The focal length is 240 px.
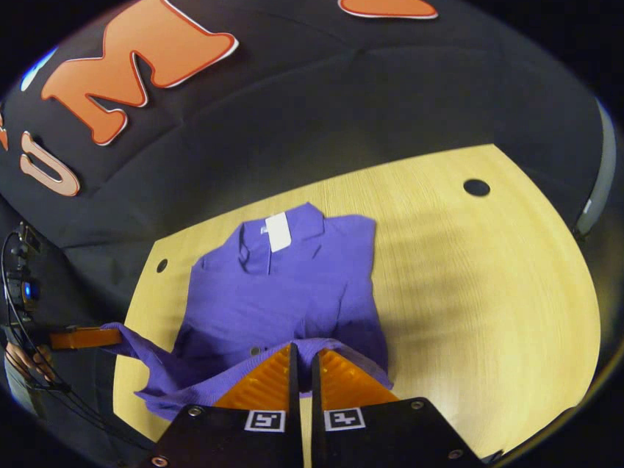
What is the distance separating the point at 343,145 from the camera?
440mm

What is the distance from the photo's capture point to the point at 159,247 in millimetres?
691

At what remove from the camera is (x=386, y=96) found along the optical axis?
1.074 feet

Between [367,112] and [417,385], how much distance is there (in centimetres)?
47.5

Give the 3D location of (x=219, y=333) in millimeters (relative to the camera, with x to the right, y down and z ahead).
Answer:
(-157, 191, 349)

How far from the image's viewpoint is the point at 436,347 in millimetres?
237

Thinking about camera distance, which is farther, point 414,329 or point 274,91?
point 274,91

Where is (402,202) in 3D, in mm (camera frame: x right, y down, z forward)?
(173, -70, 426)

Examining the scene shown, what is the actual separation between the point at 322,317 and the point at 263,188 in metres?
0.37

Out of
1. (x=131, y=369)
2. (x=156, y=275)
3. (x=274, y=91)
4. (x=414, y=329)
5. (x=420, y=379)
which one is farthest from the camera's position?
(x=156, y=275)

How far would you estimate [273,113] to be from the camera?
1.146ft

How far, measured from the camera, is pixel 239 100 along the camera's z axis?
0.31m

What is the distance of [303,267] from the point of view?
408 millimetres

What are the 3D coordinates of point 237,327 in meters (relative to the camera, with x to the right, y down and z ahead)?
(-0.123, 0.176, 0.353)

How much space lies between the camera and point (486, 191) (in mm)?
361

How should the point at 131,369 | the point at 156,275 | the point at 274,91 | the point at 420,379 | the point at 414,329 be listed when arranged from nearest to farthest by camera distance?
the point at 420,379 < the point at 414,329 < the point at 274,91 < the point at 131,369 < the point at 156,275

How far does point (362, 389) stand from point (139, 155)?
540mm

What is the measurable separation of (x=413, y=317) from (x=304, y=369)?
0.719 feet

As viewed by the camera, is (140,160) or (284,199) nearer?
(140,160)

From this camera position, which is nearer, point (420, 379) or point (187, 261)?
point (420, 379)

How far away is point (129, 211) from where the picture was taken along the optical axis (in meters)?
0.53

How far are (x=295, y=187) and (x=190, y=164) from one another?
250 millimetres

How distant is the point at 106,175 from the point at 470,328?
764 mm
